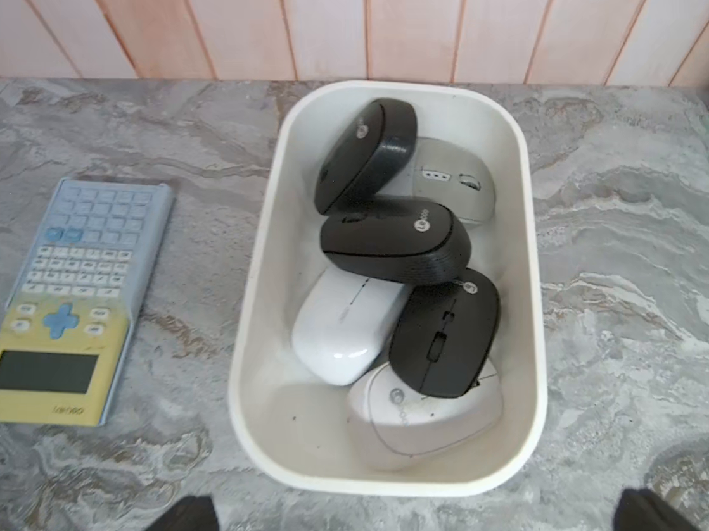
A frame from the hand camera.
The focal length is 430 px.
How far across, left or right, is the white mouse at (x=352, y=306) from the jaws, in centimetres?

left by 4.0

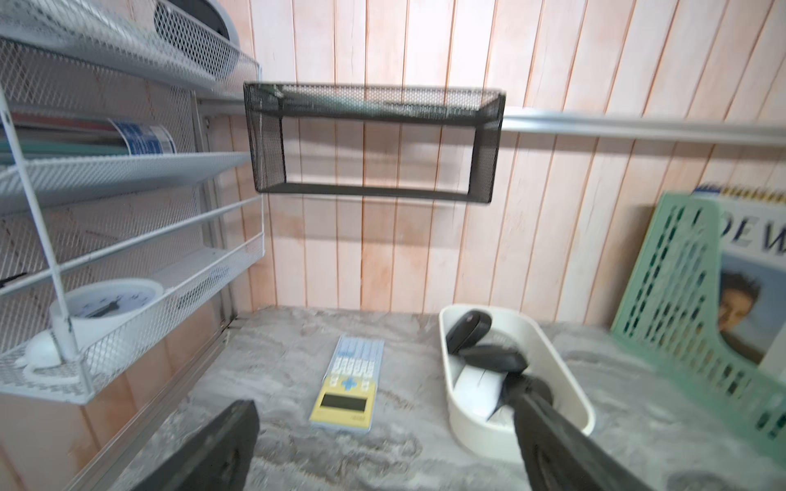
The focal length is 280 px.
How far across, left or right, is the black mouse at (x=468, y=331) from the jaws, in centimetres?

right by 13.7

